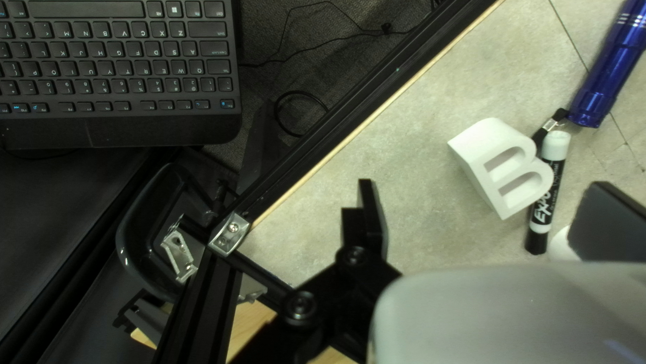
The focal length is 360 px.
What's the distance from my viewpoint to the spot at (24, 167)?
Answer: 56.2 centimetres
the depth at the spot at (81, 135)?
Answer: 44.9 centimetres
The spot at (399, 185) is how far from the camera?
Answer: 30.3 centimetres
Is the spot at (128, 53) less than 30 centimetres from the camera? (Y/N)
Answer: N
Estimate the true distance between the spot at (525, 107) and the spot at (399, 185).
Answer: 11.3 centimetres
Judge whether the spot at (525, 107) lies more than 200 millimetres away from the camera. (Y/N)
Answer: Y
